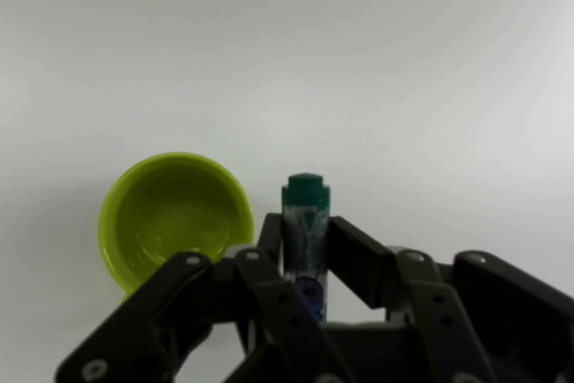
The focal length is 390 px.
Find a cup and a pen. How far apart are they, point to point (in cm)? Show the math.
Cup: at (175, 207), depth ≈ 30.2 cm
Pen: at (307, 198), depth ≈ 15.2 cm
Gap across the image ≈ 7.5 cm
Depth gap = 30.2 − 15.2 = 15.0 cm
Straight-line distance = √(gap across the image² + depth gap²) = √(7.5² + 15.0²) = 16.8 cm
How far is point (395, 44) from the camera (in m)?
0.335
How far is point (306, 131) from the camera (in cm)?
32.3
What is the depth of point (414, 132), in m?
0.334
